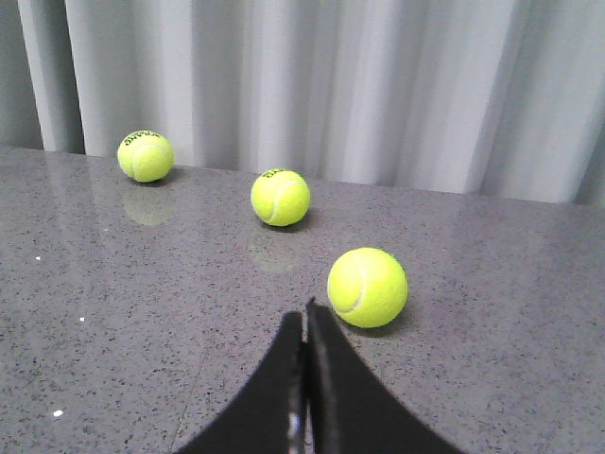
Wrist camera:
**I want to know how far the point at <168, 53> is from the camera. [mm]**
622 mm

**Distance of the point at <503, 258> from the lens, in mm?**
523 mm

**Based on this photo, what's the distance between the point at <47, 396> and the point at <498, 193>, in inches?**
24.7 in

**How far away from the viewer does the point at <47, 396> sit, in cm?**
31.4 cm

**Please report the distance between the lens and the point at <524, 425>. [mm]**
326 mm

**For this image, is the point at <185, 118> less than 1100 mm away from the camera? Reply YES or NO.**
YES

